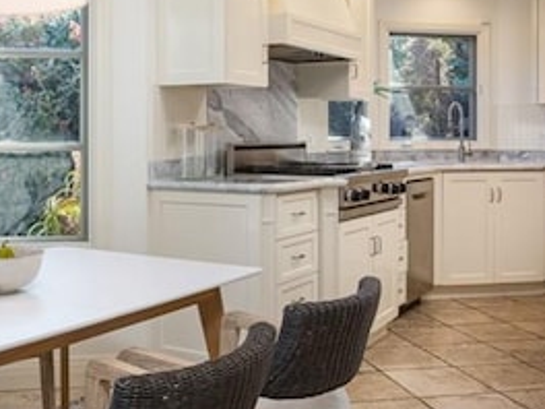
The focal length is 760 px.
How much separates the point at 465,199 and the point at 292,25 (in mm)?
2486

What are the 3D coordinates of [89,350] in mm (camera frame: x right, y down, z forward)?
(-902, 712, 3709)

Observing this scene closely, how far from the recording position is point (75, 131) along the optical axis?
3.67 metres

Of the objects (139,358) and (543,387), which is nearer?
(139,358)

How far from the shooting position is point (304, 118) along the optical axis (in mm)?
5294

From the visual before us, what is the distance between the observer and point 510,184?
598cm

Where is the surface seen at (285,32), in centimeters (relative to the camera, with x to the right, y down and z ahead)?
(7, -90, 395)

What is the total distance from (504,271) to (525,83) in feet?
5.39

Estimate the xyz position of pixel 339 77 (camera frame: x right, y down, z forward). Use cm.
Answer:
(44, -86, 515)

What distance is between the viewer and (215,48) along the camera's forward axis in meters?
3.60

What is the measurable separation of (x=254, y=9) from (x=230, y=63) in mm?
385

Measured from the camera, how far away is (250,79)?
383cm

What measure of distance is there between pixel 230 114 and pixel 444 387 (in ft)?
6.07

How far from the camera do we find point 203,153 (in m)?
4.10

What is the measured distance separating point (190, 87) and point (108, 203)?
79 cm

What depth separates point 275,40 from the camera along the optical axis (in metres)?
3.97

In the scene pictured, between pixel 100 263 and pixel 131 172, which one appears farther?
pixel 131 172

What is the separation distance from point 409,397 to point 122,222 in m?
1.56

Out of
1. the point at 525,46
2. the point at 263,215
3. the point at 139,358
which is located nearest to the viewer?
the point at 139,358

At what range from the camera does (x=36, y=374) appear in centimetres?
361

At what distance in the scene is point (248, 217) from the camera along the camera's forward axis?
354 cm

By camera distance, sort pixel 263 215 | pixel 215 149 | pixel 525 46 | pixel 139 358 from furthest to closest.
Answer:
pixel 525 46, pixel 215 149, pixel 263 215, pixel 139 358
